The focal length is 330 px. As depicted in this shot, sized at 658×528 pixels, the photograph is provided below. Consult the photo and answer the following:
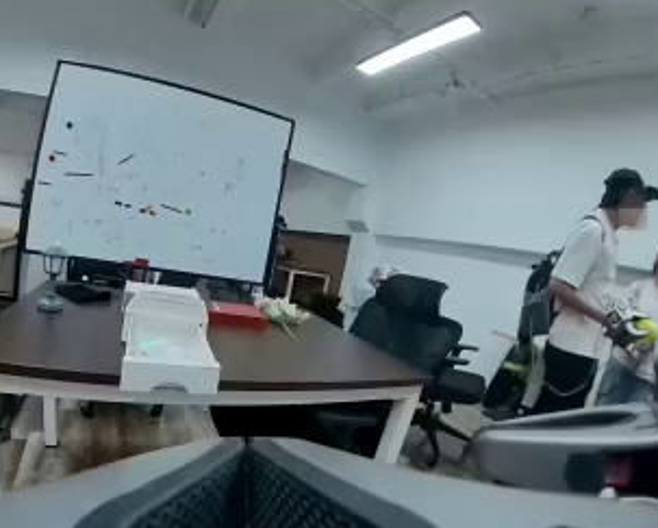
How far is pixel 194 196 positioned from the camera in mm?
1435

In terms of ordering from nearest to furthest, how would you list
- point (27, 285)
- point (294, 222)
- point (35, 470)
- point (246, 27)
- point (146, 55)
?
point (35, 470) → point (27, 285) → point (146, 55) → point (246, 27) → point (294, 222)

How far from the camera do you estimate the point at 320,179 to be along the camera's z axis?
15.098 ft

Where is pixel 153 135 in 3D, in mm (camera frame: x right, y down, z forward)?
(-776, -605, 1294)

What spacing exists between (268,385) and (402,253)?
3.712 meters

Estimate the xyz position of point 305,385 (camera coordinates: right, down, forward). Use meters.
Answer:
(-0.047, 0.280, 0.729)

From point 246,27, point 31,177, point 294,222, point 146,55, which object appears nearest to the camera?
point 31,177

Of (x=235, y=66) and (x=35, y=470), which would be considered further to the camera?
(x=235, y=66)

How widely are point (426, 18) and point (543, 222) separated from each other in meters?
2.060

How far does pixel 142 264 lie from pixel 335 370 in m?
1.033

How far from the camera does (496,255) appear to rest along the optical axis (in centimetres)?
327.3

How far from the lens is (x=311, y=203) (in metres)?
4.598

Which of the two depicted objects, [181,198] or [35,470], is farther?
[181,198]

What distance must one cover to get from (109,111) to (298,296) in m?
3.851

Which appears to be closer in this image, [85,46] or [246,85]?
[85,46]

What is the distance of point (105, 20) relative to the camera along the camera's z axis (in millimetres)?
2455

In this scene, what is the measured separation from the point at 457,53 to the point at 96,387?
392.3 centimetres

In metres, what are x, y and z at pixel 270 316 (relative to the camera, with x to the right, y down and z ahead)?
(-0.217, 0.199, 1.219)

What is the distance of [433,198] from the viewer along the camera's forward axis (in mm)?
3884

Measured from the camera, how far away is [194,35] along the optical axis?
304.1 cm

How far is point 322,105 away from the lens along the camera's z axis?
404.5 cm

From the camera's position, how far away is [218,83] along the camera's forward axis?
10.755ft

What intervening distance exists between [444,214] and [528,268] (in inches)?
43.88
